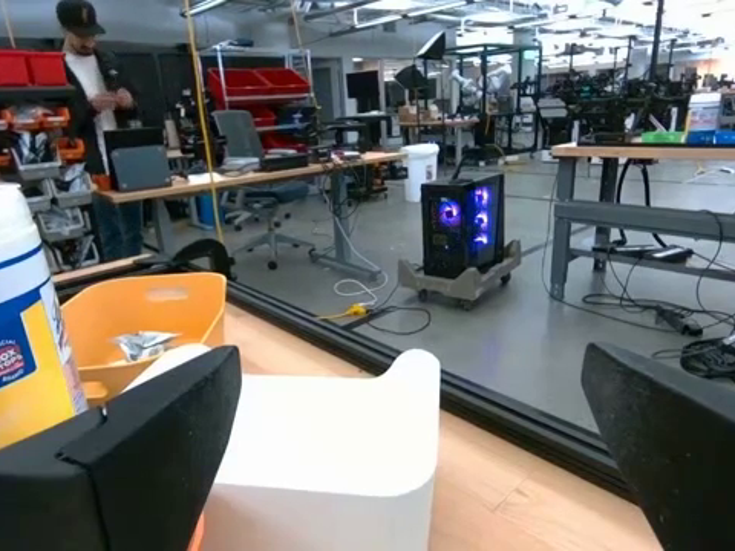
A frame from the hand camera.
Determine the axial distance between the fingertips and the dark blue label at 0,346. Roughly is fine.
5 centimeters
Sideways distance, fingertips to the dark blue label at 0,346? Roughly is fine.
13 centimeters left
